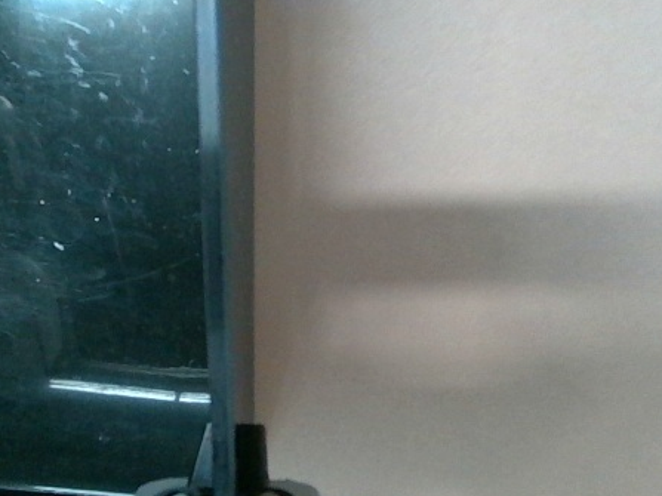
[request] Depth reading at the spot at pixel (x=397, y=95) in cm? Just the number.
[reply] 18.8
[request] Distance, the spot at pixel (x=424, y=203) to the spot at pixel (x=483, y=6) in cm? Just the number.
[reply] 6.3
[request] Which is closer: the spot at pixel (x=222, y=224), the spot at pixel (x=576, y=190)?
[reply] spot at pixel (x=222, y=224)
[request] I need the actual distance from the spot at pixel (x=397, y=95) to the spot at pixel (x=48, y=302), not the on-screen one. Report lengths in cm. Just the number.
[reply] 14.2
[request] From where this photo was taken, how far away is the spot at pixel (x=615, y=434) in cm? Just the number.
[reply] 20.9
